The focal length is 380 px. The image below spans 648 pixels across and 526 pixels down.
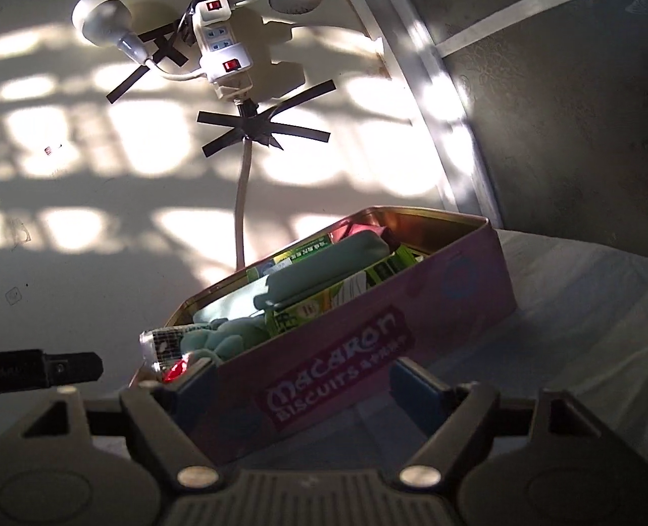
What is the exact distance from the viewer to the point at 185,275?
22.30 inches

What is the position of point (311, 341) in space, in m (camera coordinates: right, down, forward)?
(-0.007, 0.049, 0.232)

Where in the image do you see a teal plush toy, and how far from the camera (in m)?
[229,337], 0.278 m

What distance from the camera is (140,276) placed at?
21.55 inches

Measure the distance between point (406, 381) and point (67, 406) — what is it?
0.333 feet

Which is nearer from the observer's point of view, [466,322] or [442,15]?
[466,322]

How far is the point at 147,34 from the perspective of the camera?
0.480 m

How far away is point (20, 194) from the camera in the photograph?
46.6 centimetres

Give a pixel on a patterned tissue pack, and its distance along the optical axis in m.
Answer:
[161, 348], 0.308 m

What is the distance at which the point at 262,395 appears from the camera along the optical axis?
23.2 cm

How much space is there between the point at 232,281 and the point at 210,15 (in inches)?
15.62

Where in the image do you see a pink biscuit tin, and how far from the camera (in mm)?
(401, 315), 242 mm

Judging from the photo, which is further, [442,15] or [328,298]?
[442,15]

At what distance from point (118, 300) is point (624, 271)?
65.2cm

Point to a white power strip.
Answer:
[221,50]

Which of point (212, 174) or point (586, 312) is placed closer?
point (586, 312)

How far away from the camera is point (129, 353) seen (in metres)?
0.559

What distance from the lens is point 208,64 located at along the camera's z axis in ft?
1.519

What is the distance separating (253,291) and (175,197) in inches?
10.83

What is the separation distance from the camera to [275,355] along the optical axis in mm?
229

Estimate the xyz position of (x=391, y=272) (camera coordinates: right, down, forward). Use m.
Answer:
(0.054, 0.007, 0.298)
